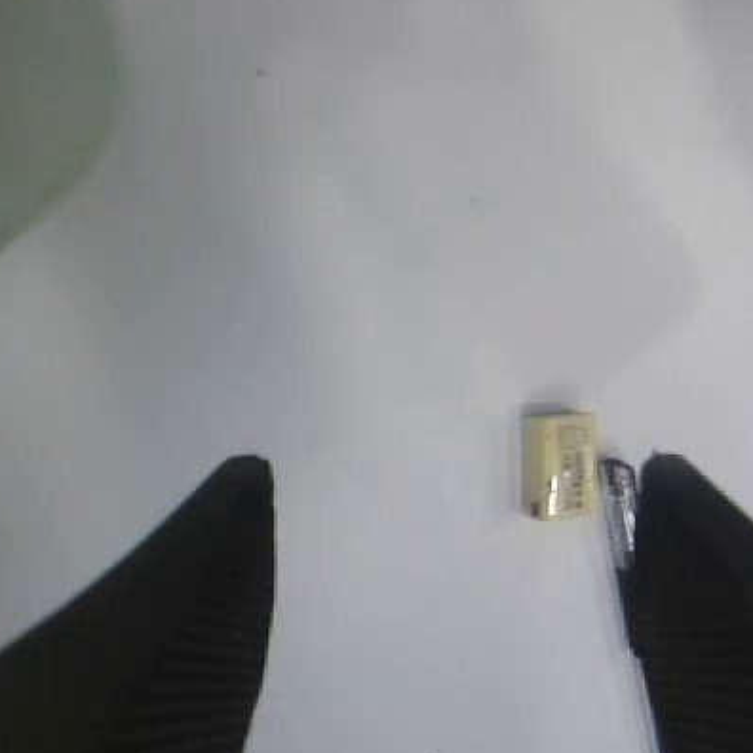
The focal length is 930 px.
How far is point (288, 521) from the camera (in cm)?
25.8
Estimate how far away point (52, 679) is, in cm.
7.2
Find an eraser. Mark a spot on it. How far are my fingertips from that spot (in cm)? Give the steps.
Where the fingertips would meet: pixel (456, 523), depth ≈ 12.0 cm
Eraser: pixel (558, 459), depth ≈ 29.6 cm
Ahead = object depth - fingertip depth = 29.6 - 12.0 = 17.6 cm
Right of the fingertips ≈ 3.5 cm
Down from the fingertips ≈ 2.6 cm
Distance = √(ahead² + right² + down²) = √(17.6² + 3.5² + 2.6²) = 18.1 cm
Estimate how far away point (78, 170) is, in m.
0.231
